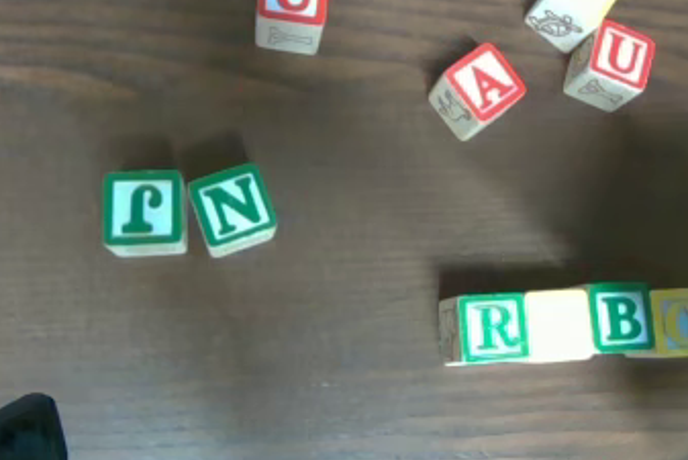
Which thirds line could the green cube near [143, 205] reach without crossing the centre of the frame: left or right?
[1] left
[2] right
[1]
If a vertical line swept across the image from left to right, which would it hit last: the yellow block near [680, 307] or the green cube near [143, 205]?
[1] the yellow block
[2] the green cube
[1]
